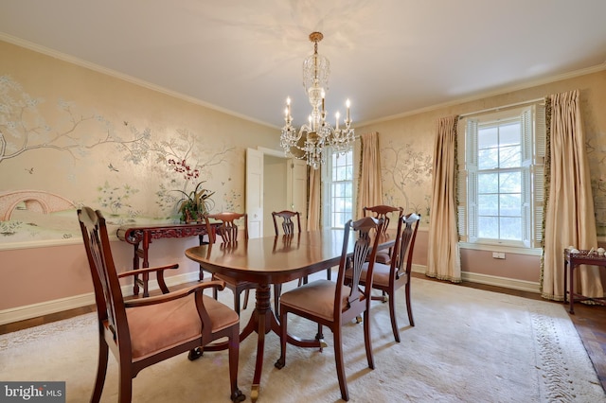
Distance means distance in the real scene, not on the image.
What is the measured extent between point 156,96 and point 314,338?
341cm

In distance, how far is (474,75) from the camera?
9.86 feet

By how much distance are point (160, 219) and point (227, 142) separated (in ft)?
5.09

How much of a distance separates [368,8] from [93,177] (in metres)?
3.19

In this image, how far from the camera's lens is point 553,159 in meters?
3.00

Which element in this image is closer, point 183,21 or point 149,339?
point 149,339

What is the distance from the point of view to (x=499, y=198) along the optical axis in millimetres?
3490

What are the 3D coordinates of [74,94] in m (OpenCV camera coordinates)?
(-2.41, -1.13, 2.70)

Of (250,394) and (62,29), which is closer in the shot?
(250,394)

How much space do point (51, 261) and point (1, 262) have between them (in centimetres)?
33

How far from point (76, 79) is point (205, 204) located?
1967 mm

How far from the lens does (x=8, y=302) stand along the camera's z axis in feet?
7.68

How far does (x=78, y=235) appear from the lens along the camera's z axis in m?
2.71

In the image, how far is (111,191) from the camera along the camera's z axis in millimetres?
2934

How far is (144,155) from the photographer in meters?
3.20

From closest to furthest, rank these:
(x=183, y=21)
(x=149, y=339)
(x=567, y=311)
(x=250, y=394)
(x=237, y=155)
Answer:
(x=149, y=339) → (x=250, y=394) → (x=183, y=21) → (x=567, y=311) → (x=237, y=155)

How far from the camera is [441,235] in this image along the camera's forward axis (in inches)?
147

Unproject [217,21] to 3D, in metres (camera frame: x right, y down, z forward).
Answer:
(-0.72, -1.51, 2.14)

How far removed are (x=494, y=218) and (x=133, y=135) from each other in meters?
4.83

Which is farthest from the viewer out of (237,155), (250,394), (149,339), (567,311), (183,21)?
(237,155)

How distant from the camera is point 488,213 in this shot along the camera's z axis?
11.7 feet

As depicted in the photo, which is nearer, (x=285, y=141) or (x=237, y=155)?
(x=285, y=141)

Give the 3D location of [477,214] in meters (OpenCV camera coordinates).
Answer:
(2.48, 0.18, 3.63)
